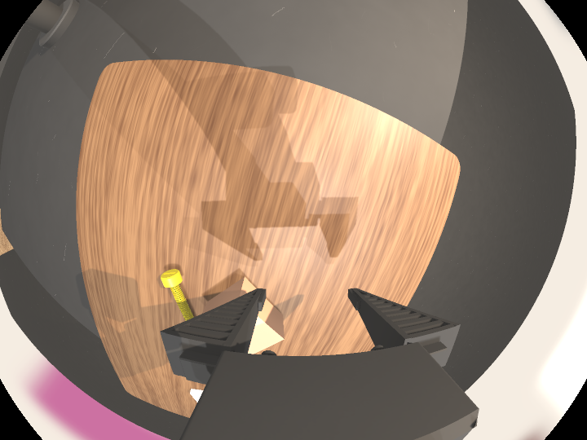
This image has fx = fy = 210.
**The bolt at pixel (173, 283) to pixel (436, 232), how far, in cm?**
25.1 centimeters

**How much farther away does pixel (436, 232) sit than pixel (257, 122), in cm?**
3.5 centimeters

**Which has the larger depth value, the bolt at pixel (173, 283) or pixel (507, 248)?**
pixel (507, 248)

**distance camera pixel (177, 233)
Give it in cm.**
15.7 centimeters

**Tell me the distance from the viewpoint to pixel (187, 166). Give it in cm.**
14.4 centimeters

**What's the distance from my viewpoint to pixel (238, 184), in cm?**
15.1 centimeters

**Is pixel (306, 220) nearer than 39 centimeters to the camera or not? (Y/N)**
Y

